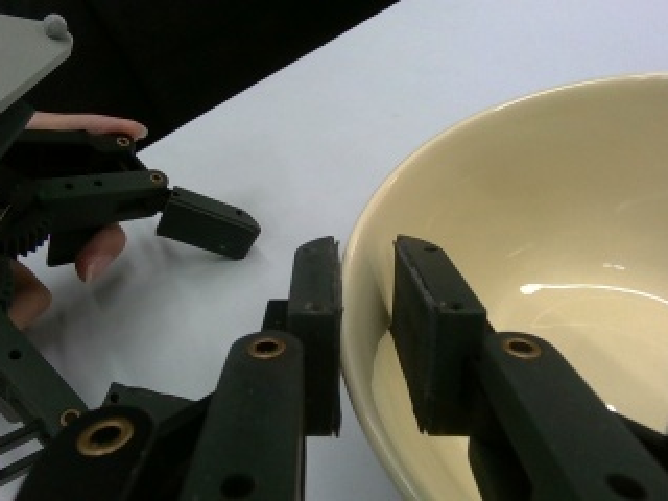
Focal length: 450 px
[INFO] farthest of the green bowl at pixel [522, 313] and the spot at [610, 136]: not in frame
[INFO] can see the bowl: yes
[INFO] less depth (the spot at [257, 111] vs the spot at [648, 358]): the spot at [648, 358]
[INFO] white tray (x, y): can't see any white tray
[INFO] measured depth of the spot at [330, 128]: 257 mm
